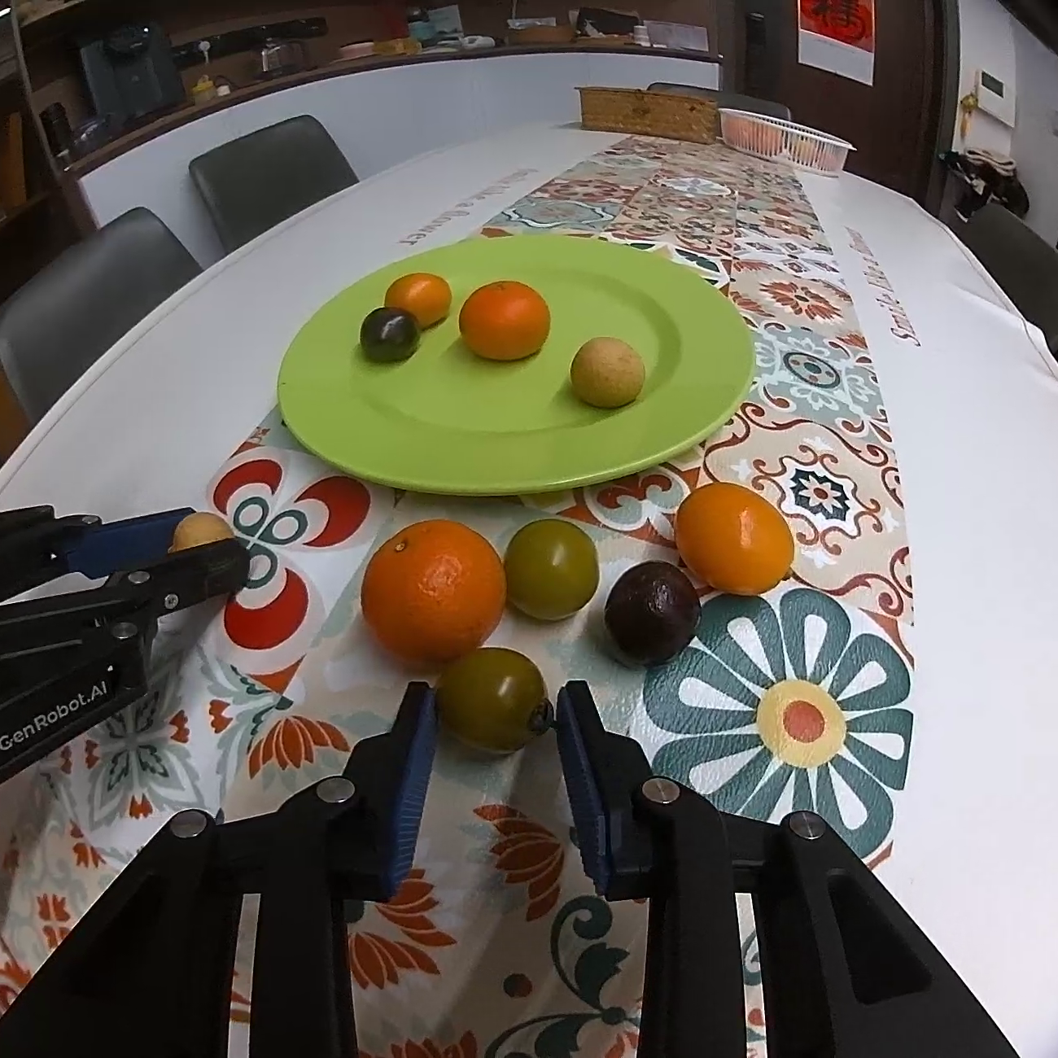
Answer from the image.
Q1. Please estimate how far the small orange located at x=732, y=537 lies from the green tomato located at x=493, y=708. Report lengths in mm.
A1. 79 mm

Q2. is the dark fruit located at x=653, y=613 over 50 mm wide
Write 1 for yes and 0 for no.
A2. 0

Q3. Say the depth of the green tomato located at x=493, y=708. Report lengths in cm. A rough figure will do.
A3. 11 cm

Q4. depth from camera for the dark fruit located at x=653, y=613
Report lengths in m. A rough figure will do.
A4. 0.12 m

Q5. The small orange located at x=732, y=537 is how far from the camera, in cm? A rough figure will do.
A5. 13 cm

